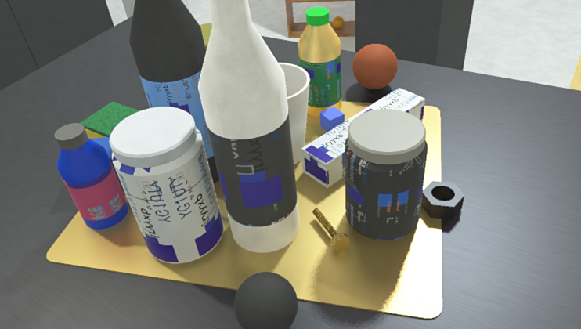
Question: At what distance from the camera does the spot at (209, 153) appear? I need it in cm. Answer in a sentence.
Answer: Looking through the camera, the spot at (209, 153) is about 57.6 centimetres away.

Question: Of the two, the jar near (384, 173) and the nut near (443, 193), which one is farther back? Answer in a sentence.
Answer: Of the jar near (384, 173) and the nut near (443, 193), the camera is farther from the nut.

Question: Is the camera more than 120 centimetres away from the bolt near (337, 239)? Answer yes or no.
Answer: no

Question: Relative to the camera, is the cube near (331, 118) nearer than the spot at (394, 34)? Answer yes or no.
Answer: yes

